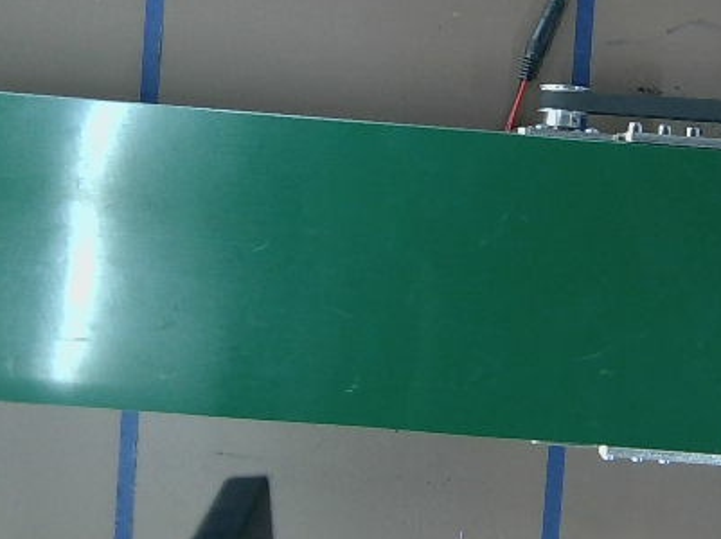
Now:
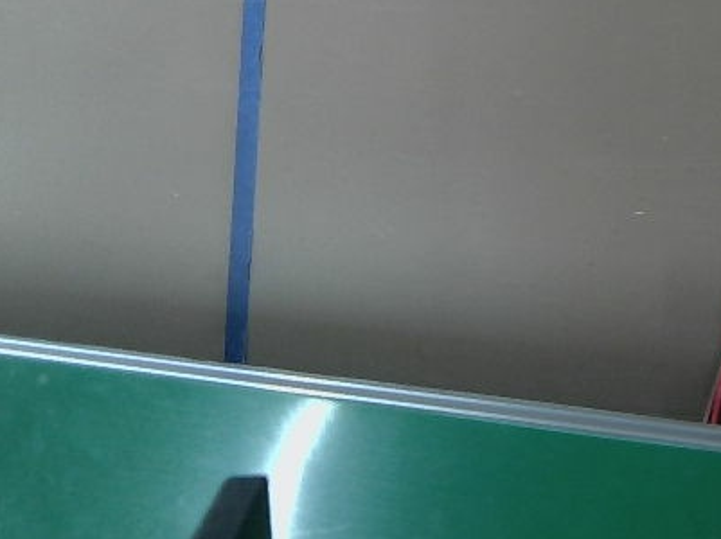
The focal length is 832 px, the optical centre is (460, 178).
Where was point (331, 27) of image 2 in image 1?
out of view
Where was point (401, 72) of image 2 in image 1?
out of view
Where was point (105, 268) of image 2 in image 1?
[35, 56]
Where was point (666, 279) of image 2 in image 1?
[473, 59]
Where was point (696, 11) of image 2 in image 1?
out of view
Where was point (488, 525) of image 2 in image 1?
[352, 196]
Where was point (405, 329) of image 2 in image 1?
[284, 99]
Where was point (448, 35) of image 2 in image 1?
out of view
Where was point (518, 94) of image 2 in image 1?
out of view
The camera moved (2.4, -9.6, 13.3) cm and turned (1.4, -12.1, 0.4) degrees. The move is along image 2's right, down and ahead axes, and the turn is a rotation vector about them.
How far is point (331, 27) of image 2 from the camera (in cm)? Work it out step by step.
Match in image 1: out of view, so can't triangulate
Depth by eye: about 35.7 cm
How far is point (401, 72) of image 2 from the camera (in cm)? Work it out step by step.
Match in image 1: out of view, so can't triangulate
Depth by eye: about 35.1 cm
